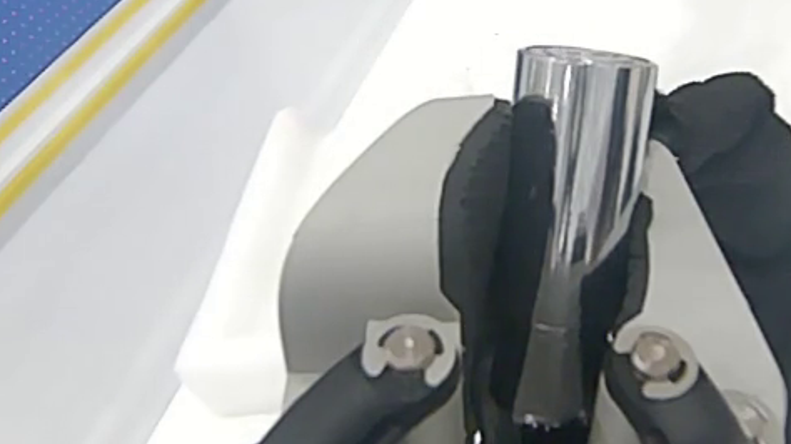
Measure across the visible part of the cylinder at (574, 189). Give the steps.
Physical size ≈ 5.1 cm
Endpoints: (551, 427), (588, 50)
Size in the image = √((588 - 551)² + (427 - 50)²) = 379 px
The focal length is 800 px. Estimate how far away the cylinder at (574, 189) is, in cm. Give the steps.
Distance = focal length · physical size / size in the image = 800 · 5.1 / 379 = 10.8 cm
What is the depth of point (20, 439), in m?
1.393
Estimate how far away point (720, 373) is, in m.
0.090
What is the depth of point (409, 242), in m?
0.093
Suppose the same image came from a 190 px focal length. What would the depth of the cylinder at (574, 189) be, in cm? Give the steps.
Distance = focal length · physical size / size in the image = 190 · 5.1 / 379 = 2.6 cm
